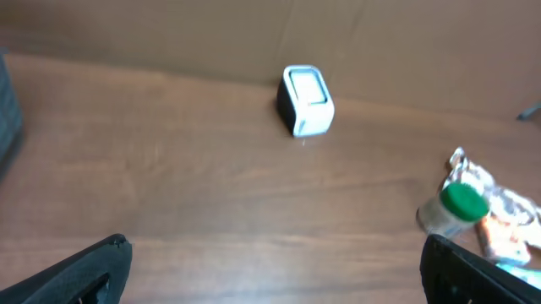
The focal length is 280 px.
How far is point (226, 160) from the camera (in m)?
0.475
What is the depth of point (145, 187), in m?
0.404
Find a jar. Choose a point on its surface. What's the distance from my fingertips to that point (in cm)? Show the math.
Where the fingertips would meet: at (268, 250), depth ≈ 9.5 cm
Jar: at (453, 211), depth ≈ 42.4 cm
Ahead = object depth - fingertip depth = 42.4 - 9.5 = 32.9 cm
Right of the fingertips ≈ 28.4 cm
Down from the fingertips ≈ 5.7 cm
Straight-line distance = √(ahead² + right² + down²) = √(32.9² + 28.4² + 5.7²) = 43.8 cm
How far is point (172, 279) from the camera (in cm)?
33.1
